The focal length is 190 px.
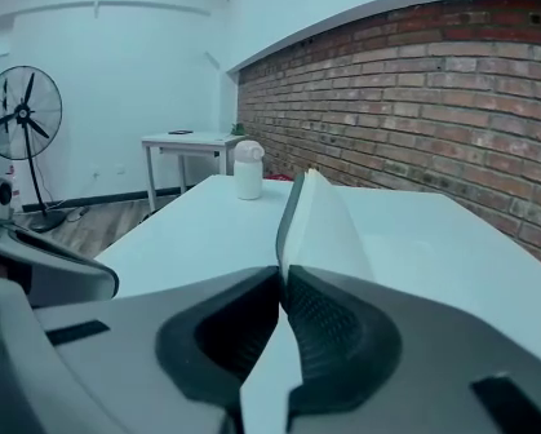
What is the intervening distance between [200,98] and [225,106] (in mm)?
287

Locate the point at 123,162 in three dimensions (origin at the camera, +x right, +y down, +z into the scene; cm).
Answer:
(-156.0, -49.9, 174.5)

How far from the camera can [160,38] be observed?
1.322 m

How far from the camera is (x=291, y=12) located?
71.3cm

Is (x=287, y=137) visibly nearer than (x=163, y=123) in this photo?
Yes

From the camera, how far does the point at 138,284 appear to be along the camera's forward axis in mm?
227

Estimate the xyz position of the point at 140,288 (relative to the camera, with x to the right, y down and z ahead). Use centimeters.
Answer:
(-16.0, 9.4, 22.2)

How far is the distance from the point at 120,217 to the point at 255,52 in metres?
1.874

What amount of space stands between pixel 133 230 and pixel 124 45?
2.220m

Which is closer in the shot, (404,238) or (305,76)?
(404,238)

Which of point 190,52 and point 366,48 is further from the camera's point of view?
point 190,52

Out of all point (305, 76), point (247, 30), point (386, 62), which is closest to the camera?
point (386, 62)

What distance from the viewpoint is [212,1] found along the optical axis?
1313 mm

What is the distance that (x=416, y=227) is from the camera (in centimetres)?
35.4

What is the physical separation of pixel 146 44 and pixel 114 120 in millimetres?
844

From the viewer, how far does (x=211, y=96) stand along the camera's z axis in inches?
72.95

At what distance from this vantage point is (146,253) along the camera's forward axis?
278 mm

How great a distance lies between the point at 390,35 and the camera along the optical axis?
0.473 m

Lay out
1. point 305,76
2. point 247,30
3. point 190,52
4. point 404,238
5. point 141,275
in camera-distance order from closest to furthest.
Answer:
point 141,275
point 404,238
point 305,76
point 247,30
point 190,52

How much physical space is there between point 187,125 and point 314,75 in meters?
1.545

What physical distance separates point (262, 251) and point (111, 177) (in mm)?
2256

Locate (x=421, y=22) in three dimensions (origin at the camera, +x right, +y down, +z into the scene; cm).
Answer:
(54.7, -67.0, 35.3)

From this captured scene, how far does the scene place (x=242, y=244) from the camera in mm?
317
